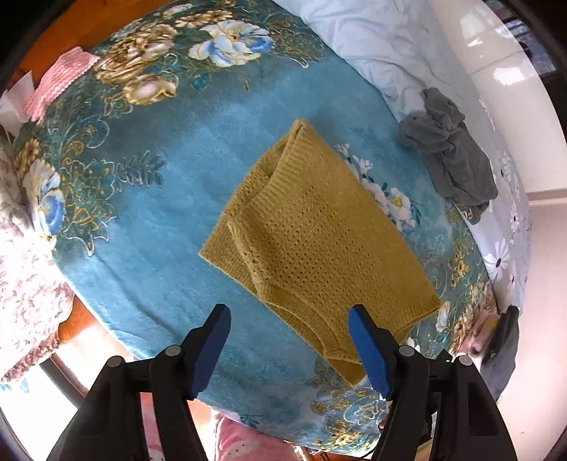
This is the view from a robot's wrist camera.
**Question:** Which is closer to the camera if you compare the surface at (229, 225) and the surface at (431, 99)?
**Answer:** surface at (229, 225)

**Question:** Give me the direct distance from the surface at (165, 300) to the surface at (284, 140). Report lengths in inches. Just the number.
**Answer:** 11.9

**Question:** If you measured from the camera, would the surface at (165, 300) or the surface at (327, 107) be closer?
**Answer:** surface at (165, 300)

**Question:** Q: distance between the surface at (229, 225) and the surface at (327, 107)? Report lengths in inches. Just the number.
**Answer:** 11.4

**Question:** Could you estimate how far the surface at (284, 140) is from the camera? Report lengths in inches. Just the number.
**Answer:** 12.5

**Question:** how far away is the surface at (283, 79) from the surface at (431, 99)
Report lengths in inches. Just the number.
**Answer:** 14.6

